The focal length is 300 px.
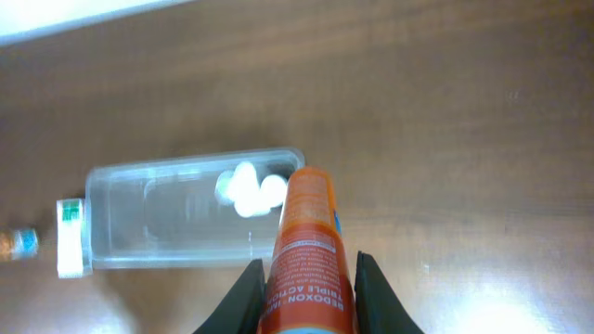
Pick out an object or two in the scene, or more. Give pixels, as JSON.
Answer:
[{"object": "orange tube", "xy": [306, 231]}]

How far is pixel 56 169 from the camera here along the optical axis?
569 mm

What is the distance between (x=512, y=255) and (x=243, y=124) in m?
0.43

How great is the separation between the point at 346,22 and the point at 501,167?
312 mm

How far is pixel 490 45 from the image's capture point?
1.399ft

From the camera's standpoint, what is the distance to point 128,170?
42.7cm

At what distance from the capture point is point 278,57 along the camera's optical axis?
493mm

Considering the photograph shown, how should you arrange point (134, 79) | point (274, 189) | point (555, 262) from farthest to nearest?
point (134, 79)
point (555, 262)
point (274, 189)

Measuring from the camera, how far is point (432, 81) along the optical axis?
0.44 m

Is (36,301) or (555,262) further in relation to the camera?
(36,301)

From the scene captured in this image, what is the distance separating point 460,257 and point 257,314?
1.418 feet

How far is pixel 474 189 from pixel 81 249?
62.8 cm

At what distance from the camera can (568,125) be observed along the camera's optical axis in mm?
398

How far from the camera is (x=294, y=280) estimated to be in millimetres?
76

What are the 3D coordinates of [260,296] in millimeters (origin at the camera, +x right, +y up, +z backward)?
(-8, -32, -74)

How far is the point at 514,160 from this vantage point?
0.41m

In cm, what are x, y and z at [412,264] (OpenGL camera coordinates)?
(16.7, -14.0, -42.2)

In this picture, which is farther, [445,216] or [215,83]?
[215,83]
